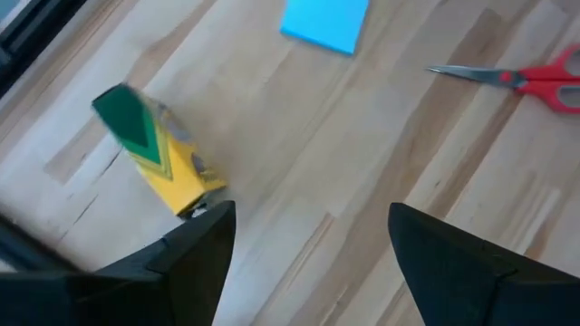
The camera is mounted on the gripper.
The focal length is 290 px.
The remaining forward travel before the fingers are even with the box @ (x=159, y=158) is 9.8 cm.
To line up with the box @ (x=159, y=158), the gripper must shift left.
